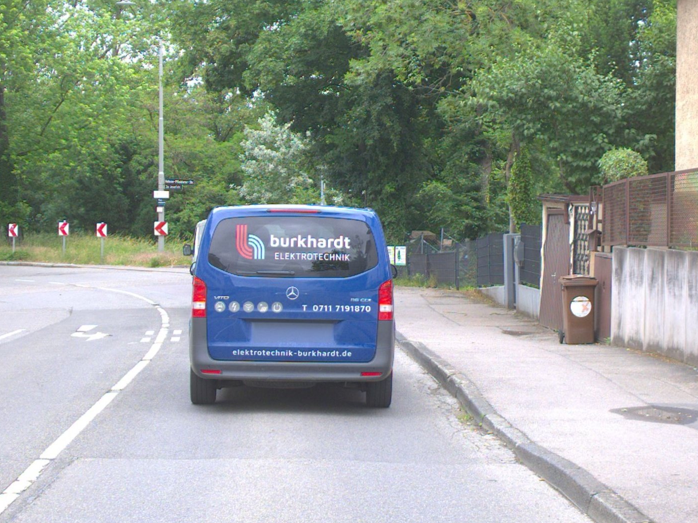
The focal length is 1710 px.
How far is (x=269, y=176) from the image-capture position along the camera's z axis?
7490 cm

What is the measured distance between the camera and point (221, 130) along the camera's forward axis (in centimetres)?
7214

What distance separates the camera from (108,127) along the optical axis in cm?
7323

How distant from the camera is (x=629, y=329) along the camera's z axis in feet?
72.0

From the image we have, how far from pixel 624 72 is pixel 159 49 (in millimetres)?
52060

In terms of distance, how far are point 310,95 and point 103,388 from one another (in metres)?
31.4

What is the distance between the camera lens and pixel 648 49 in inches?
1144

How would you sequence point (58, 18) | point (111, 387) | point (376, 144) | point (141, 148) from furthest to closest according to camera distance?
point (141, 148) → point (58, 18) → point (376, 144) → point (111, 387)

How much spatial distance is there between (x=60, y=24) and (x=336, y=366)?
56.2 meters

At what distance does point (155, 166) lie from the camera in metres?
71.2

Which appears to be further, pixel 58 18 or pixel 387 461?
pixel 58 18

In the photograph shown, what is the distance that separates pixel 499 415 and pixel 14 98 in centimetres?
6005

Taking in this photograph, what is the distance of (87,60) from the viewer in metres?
68.3

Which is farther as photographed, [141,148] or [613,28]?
[141,148]

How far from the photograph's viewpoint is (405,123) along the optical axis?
142 ft

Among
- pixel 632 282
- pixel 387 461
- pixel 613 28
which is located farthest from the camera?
pixel 613 28

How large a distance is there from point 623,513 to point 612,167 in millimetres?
19530

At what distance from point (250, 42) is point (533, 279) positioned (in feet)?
61.3

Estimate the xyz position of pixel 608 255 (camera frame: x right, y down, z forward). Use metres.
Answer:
(3.59, -0.08, 23.81)

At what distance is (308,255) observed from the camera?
56.0ft

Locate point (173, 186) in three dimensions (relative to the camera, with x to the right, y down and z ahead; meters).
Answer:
(-7.51, -3.18, 73.25)

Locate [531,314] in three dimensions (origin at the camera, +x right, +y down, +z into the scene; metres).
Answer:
(3.29, 0.94, 30.97)

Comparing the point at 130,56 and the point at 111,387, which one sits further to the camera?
the point at 130,56
